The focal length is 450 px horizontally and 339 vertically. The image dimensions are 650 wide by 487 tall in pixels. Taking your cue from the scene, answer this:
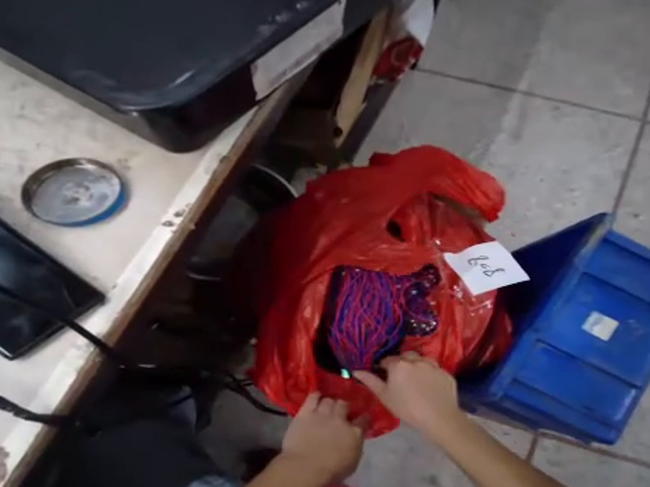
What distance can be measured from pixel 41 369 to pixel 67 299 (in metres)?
0.059

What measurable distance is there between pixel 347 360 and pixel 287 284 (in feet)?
0.484

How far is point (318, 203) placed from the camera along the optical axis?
19.80 inches

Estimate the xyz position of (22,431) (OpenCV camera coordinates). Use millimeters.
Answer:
(-180, 147, 241)

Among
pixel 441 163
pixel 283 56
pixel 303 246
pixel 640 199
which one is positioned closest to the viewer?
pixel 283 56

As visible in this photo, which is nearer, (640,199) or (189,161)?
(189,161)

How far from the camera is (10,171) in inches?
12.76

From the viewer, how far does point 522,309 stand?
59.6 centimetres

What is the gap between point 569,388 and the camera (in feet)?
1.692

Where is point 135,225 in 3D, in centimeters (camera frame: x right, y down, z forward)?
(-13.3, -1.6, 30.9)

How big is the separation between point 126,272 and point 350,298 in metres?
0.289

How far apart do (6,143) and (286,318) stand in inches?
12.50

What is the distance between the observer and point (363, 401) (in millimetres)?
507

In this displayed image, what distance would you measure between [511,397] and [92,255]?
471 mm

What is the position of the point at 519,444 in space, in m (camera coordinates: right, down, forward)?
(0.401, 0.549, 0.878)

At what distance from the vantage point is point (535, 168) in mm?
1188

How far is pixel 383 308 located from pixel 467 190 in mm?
220

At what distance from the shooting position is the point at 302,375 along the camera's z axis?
0.476m

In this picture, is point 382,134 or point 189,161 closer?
point 189,161

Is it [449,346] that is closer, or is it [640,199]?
[449,346]

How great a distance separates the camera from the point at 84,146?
336 mm

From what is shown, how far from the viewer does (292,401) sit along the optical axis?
45.5 cm

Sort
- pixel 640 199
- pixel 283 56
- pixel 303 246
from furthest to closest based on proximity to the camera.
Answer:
pixel 640 199 → pixel 303 246 → pixel 283 56
